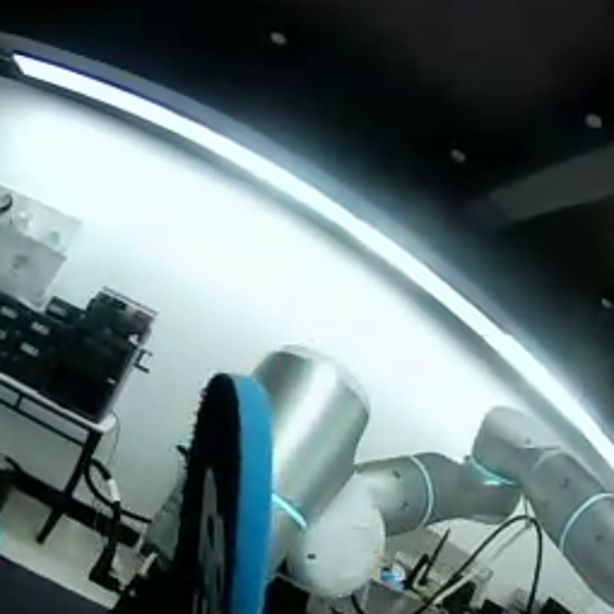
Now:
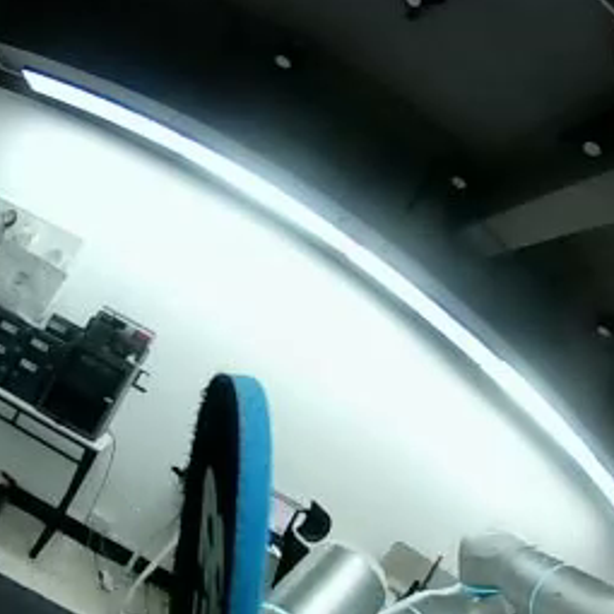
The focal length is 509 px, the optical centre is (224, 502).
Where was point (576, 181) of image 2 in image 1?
[579, 154]
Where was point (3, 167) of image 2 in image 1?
out of view
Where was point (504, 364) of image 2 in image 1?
[508, 337]
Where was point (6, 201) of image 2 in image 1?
[0, 186]
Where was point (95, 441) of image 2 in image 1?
[99, 423]
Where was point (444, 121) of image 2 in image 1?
[442, 95]
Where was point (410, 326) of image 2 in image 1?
[413, 300]
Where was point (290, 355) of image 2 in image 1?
[293, 331]
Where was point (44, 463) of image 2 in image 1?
[48, 447]
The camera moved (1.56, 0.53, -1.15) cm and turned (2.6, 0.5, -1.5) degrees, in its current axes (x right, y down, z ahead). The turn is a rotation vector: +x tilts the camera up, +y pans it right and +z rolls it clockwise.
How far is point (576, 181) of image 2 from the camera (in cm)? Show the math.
Same point in image 1: (579, 154)
Lens distortion: too large to triangulate
Estimated depth ≈ 162.4 cm
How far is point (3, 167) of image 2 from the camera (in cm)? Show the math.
Same point in image 1: out of view, so can't triangulate
Estimated depth ≈ 274.8 cm
